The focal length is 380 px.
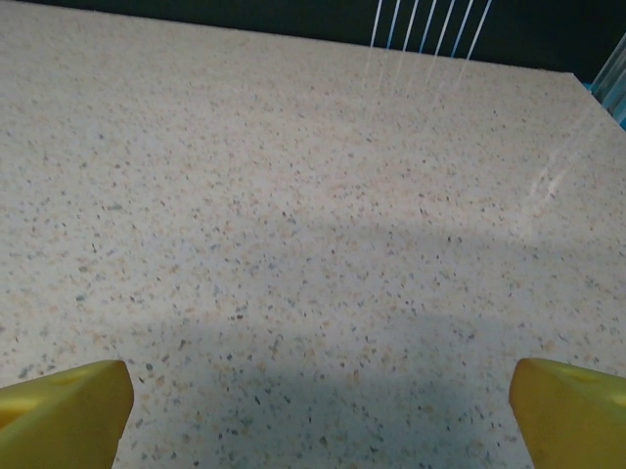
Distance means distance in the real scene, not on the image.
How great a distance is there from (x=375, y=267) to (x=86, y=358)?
142 millimetres

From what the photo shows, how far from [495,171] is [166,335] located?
0.247 m

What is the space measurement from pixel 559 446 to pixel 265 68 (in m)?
0.355

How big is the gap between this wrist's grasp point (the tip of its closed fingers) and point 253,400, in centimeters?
7.4

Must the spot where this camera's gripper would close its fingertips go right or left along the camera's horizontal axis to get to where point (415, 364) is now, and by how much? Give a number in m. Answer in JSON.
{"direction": "right", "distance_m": 0.044}

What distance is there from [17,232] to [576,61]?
0.539m

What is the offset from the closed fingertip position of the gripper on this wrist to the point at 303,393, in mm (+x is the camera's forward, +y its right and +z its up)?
(66, -6, -30)

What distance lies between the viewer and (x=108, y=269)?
189mm

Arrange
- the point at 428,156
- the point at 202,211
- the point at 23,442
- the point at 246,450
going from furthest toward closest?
the point at 428,156
the point at 202,211
the point at 246,450
the point at 23,442

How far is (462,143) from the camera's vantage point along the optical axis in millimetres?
303

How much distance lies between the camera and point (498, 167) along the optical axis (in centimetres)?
28.5

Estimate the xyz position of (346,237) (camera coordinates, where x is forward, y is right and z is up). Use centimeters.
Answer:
(22.1, 1.9, 0.0)

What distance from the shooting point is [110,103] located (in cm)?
28.9

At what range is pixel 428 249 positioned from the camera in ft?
0.727

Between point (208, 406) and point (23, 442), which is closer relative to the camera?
point (23, 442)

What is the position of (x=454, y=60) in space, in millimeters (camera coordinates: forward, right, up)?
(415, 153, 195)

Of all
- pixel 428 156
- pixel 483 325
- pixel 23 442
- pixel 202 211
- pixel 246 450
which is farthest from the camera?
pixel 428 156

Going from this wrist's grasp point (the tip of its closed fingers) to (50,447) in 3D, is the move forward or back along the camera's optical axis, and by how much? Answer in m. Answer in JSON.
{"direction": "back", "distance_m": 0.026}

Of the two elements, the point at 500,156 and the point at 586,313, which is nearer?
the point at 586,313

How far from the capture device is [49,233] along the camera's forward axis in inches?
7.88

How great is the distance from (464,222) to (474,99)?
0.178m

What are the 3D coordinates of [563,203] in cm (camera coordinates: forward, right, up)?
(26.4, 17.4, 2.4)

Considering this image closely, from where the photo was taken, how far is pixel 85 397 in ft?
0.251

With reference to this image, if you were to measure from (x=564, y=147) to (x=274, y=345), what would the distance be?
0.297 metres

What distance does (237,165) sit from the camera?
10.03 inches

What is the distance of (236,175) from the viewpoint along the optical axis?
9.75 inches

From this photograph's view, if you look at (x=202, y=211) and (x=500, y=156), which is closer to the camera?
(x=202, y=211)
